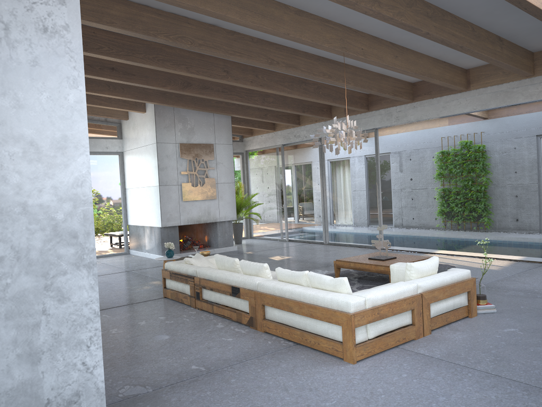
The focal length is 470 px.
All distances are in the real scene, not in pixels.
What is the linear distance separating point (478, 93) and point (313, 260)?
441 cm

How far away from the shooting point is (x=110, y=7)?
231 inches

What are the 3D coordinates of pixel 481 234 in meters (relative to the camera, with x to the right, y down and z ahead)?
(5.53, 0.81, 12.35)

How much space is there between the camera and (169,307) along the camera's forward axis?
6273 mm

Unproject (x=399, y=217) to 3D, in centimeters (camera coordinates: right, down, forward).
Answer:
(420, 46, 1528)

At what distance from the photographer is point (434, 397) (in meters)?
3.25

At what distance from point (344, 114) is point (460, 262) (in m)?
4.46

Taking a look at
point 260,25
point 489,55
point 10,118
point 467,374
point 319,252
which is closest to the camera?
point 10,118

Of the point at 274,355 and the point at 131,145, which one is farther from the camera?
the point at 131,145

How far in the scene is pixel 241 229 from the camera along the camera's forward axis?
1321 cm

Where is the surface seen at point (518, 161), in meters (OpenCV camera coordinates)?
(6.44, -1.09, 12.20)

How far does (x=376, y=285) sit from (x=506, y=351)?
290 centimetres

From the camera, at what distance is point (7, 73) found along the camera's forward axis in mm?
1605

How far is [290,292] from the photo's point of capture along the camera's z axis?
458 cm

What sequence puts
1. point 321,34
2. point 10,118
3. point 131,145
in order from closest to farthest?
point 10,118
point 321,34
point 131,145

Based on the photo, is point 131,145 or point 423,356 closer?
point 423,356

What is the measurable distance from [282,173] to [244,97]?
3697mm

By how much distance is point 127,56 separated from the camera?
283 inches

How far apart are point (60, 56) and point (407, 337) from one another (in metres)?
3.79

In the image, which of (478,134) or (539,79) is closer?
(539,79)

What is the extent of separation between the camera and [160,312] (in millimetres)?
6013

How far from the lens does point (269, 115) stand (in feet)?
38.7

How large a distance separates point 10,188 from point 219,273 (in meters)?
4.18
